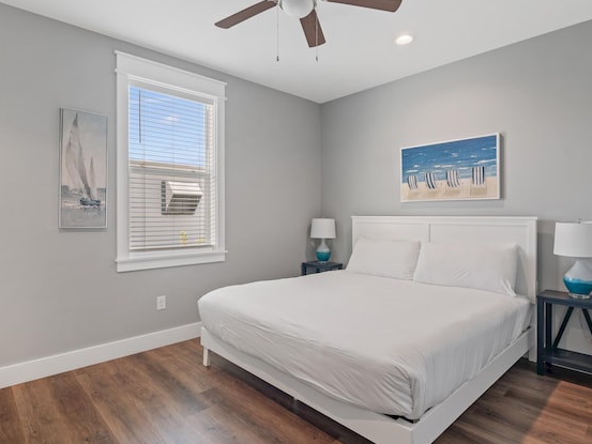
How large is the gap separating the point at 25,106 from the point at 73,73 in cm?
46

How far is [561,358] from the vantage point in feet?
8.64

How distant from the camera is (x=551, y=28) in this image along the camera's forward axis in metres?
2.84

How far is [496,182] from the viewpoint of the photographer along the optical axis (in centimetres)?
322

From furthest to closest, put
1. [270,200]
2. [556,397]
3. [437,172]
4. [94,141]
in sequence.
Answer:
[270,200], [437,172], [94,141], [556,397]

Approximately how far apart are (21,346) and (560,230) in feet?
13.5

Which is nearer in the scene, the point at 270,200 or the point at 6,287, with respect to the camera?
the point at 6,287

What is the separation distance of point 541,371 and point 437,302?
110cm

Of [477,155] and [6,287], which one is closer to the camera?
[6,287]

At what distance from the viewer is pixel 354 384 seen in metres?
1.69

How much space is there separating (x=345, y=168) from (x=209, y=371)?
2878 mm

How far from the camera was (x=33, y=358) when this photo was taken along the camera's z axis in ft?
9.07

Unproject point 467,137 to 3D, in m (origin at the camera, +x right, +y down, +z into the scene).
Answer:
(1.67, -0.82, 3.42)

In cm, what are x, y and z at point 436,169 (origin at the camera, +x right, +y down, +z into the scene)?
(145, -54, 362)

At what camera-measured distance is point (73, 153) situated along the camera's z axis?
115 inches

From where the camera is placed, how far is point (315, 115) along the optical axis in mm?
4829

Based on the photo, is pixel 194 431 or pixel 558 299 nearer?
pixel 194 431

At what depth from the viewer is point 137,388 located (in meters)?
2.58

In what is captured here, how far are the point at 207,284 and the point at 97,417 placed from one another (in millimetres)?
1659

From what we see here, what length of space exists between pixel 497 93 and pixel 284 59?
2028 millimetres

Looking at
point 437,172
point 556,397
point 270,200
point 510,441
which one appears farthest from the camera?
point 270,200

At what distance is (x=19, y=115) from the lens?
2.70 m

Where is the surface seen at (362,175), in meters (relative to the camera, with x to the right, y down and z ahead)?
(0.82, -0.57, 4.36)
